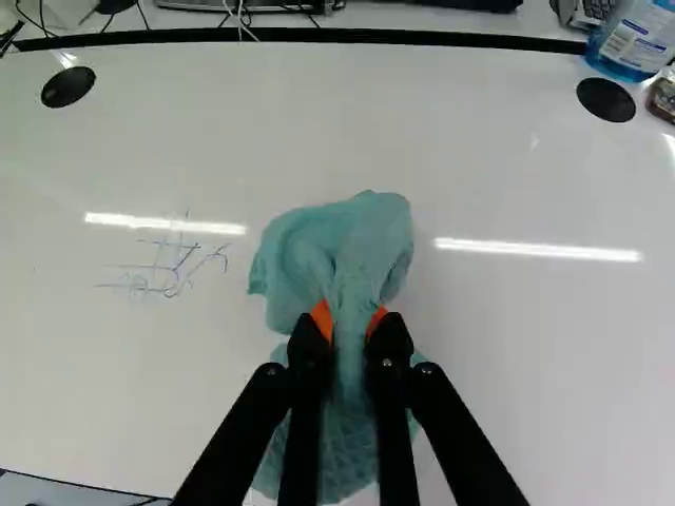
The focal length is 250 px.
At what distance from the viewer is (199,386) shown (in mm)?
248

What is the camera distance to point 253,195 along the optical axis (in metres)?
0.32

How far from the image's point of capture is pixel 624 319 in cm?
26.6

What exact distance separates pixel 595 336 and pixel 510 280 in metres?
0.10

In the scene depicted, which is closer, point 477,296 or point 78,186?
point 477,296

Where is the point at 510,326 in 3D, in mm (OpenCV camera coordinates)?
(174, 68, 265)

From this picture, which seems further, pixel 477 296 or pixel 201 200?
pixel 201 200

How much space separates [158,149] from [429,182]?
1.203 ft

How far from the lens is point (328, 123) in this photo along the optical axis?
35.0cm

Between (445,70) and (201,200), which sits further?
(445,70)

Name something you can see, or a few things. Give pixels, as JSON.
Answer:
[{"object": "green towel", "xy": [334, 247]}]

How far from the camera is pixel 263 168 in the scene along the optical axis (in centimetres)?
32.9

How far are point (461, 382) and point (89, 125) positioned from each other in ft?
1.95

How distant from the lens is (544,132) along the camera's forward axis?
343mm

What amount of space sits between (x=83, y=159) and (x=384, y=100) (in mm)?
427

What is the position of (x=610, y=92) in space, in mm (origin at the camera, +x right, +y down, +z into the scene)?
(397, -256, 362)

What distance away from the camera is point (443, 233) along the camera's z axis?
29.8cm

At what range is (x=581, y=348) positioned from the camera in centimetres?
25.7
